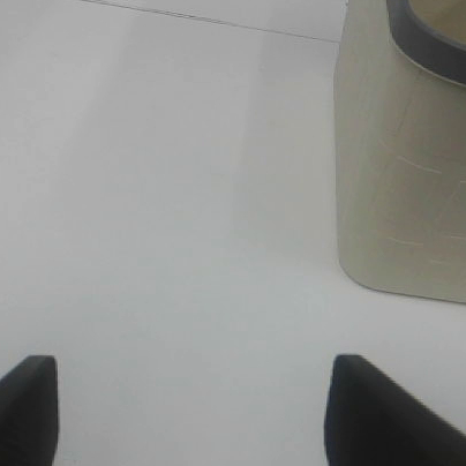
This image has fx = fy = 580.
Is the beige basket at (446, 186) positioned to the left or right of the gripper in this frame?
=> right
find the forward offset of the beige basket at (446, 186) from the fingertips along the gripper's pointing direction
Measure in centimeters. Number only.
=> 22.3
